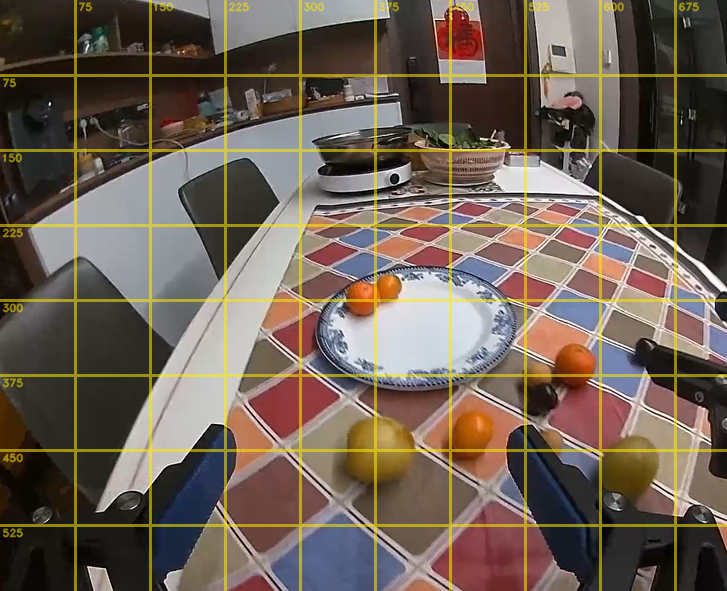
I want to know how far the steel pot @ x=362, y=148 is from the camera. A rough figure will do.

It's about 80 centimetres away.

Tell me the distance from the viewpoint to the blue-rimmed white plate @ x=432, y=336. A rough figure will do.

Looks like 36 centimetres.

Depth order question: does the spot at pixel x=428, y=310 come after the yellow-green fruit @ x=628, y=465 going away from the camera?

Yes

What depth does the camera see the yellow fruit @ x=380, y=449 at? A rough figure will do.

Around 21 centimetres.

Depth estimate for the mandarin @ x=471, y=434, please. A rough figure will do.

Looks like 23 centimetres.

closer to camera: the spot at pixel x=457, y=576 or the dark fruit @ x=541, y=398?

The spot at pixel x=457, y=576 is closest.

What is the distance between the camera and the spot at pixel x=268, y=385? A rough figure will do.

About 34 centimetres from the camera.

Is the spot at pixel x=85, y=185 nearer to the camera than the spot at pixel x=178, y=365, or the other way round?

The spot at pixel x=178, y=365 is nearer the lens.

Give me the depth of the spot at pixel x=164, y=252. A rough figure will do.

Somewhere near 108 centimetres.

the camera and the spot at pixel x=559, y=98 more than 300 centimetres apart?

No

